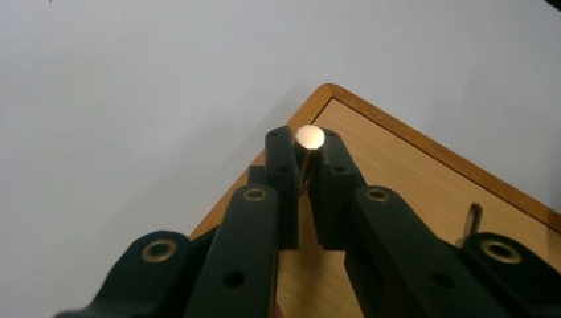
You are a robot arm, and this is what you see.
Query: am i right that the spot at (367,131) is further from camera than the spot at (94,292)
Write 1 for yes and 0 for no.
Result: 1
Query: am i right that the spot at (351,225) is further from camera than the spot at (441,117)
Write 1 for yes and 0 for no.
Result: 0
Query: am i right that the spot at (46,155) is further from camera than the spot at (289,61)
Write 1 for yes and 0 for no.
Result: 0
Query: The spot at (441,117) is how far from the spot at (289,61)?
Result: 10.6 cm
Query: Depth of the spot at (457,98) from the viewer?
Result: 19.9 cm
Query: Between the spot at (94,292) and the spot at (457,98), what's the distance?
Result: 23.0 cm
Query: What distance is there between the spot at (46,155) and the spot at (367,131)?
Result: 12.8 cm
